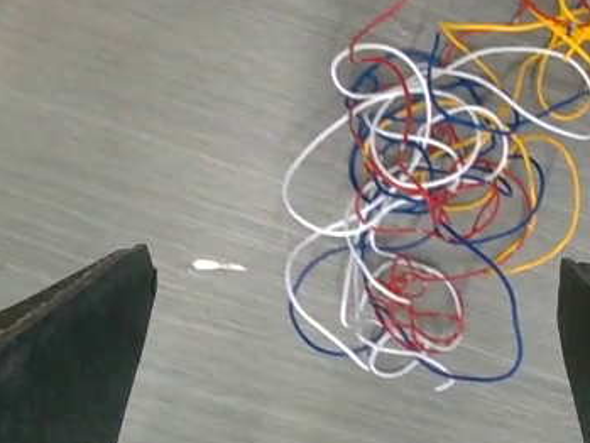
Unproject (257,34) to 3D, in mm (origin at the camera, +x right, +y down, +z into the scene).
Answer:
(-17, -87, 340)

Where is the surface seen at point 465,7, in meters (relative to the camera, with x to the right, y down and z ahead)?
(0.079, -0.099, 0.329)

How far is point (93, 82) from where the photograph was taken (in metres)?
0.351

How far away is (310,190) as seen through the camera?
1.179ft

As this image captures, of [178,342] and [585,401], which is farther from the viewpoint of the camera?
[178,342]

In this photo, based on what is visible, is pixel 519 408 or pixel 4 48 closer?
pixel 4 48

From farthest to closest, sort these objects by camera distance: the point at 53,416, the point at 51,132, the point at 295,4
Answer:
the point at 51,132
the point at 295,4
the point at 53,416

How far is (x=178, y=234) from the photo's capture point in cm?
37.0

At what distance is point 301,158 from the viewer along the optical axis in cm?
35.5

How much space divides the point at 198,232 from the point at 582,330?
261 millimetres

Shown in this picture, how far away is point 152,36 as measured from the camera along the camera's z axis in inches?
13.51

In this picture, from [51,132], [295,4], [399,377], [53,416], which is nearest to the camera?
[53,416]

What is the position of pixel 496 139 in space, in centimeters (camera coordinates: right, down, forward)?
(9.8, -4.0, 34.5)

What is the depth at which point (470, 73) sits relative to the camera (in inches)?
13.29

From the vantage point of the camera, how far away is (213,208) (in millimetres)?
365

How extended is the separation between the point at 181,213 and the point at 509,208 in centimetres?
16.2

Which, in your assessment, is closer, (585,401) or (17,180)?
(585,401)

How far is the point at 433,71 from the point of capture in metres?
0.338

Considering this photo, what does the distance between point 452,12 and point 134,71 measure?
151 millimetres

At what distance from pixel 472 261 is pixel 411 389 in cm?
7.8

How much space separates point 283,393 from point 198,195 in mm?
115

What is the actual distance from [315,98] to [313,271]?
0.285 feet

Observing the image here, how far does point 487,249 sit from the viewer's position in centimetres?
36.2
